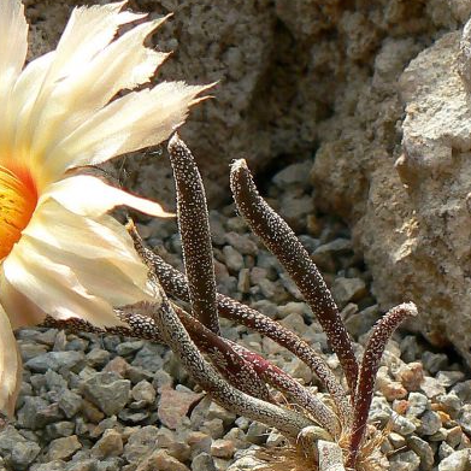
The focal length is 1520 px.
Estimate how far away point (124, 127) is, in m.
0.16
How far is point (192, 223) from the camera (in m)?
0.18
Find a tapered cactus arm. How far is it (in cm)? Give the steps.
Position in the image: (293, 265)
Endpoints: (233, 164), (353, 395)
Apparent size = sqrt((353 - 233)^2 + (395 - 164)^2) = 260 px
Physical size ≈ 3.2 cm
Depth = focal length * physical size / apparent size = 1520 * 3.2 / 260 = 18.7 cm
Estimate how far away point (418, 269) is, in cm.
24.2
